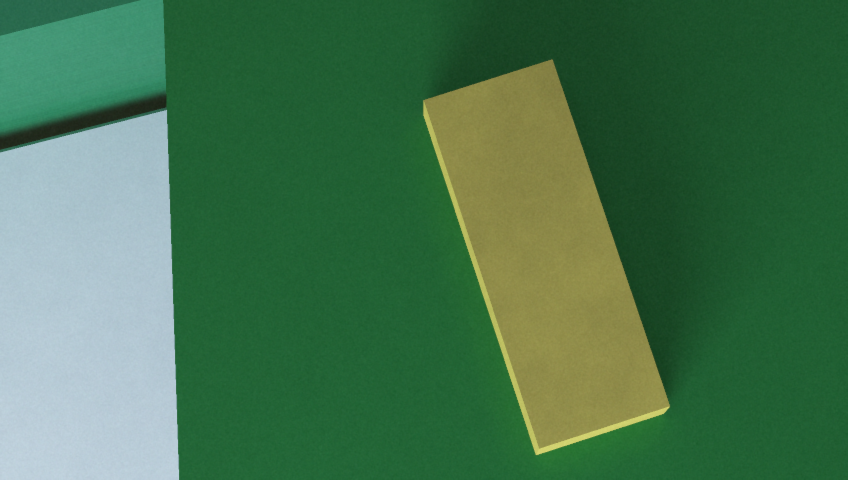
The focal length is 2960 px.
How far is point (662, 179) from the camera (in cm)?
118.7
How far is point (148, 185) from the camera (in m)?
1.680
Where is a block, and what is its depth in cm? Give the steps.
Pixel: (544, 257)
Opposite edges: (486, 80), (603, 432)
Size in pixels = sqrt((603 - 486)**2 + (432 - 80)**2) = 371 px
Actual size ~ 14.6 cm
Distance = focal length * actual size / size in pixels = 2960 * 14.6 / 371 = 116.5 cm
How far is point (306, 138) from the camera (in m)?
1.189
